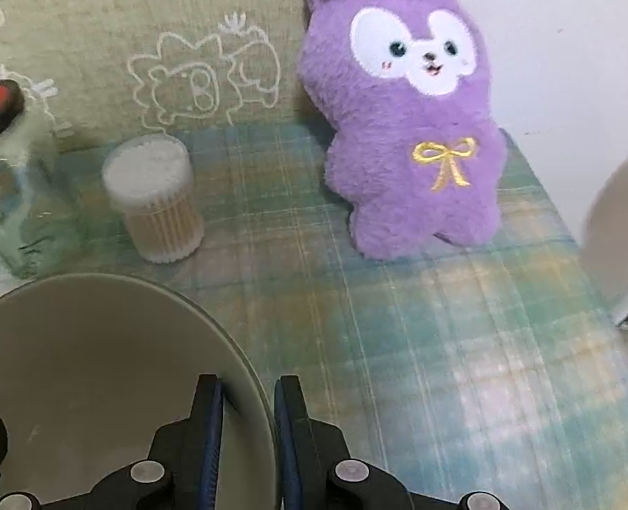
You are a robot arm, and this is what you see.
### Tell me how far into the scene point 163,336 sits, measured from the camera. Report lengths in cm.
12.6

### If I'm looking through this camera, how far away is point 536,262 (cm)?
30.4

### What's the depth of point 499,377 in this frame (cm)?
24.9

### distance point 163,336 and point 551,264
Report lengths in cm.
29.5

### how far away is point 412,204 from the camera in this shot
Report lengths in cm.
26.5

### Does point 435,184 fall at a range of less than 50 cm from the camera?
yes

